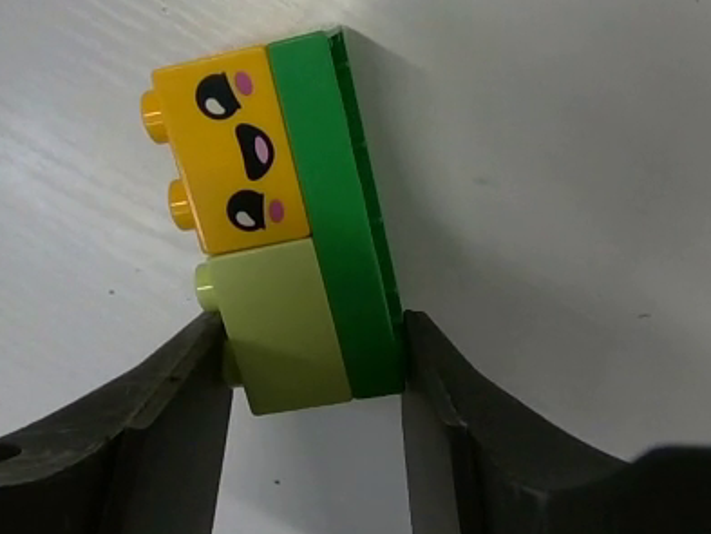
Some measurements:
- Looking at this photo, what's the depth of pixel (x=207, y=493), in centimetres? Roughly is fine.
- 12 cm
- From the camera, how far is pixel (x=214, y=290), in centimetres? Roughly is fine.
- 13 cm
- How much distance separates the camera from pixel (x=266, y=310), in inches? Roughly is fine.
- 5 in
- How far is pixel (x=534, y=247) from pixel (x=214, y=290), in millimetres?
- 68 mm
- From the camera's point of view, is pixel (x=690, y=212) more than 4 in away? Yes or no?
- yes
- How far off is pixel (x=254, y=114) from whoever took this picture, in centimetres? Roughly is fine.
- 11 cm
